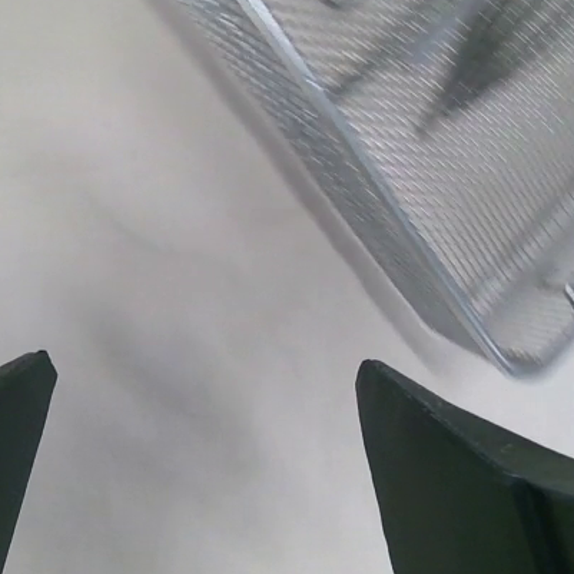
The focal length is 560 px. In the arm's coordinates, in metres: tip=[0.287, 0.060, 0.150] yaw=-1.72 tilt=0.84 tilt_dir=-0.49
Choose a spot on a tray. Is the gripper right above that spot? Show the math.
Tray: pixel (511, 156)
Going straight down, the gripper lands at: (118, 310)
Gap right in the image: about 0.242 m
Gap up in the image: about 0.088 m
Image right, in the arm's axes = (cos(yaw), sin(yaw)) = (cos(-1.72), sin(-1.72)) = (-0.149, -0.989)
Image up, in the arm's axes = (-sin(yaw), cos(yaw)) = (0.989, -0.149)
Move = gap right * image right + gap up * image up = 0.242 * (-0.149, -0.989) + 0.088 * (0.989, -0.149) = (0.051, -0.252) m
New position = tip + move = (0.287, 0.060) + (0.051, -0.252) = (0.338, -0.192) m
Distance to move = sqrt(0.051^2 + (-0.252)^2) = 0.257 m
Lined up (within 0.02 m)? 0.257 >= 0.02, so no
